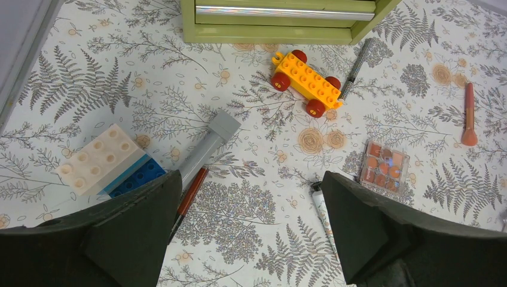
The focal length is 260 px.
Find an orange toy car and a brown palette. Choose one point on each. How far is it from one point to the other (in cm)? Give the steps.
Orange toy car: at (295, 75), depth ~ 35.9 cm
Brown palette: at (384, 161), depth ~ 39.2 cm
Offset across the image ~ 18.9 cm
Depth offset = 39.2 - 35.9 = 3.3 cm
Distance = sqrt(offset across the image**2 + depth offset**2) = sqrt(18.9**2 + 3.3**2) = 19.2 cm
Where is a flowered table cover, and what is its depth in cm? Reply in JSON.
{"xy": [118, 74], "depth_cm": 33.9}
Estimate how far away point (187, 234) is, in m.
0.322
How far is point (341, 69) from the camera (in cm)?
41.2
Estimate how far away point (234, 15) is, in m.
0.348
